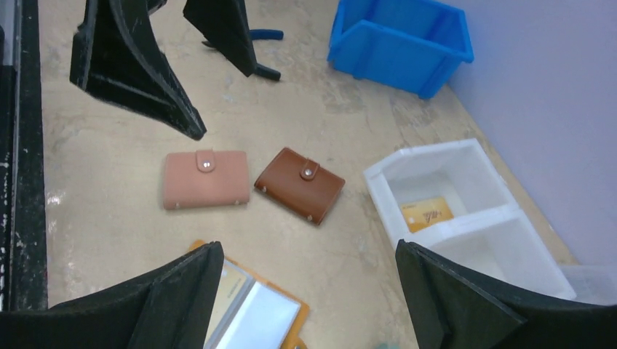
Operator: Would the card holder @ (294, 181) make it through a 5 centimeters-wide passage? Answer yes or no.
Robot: No.
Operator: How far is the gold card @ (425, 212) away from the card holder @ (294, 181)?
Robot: 20.8 centimeters.
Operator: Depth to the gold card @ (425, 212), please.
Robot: 48.3 centimeters.
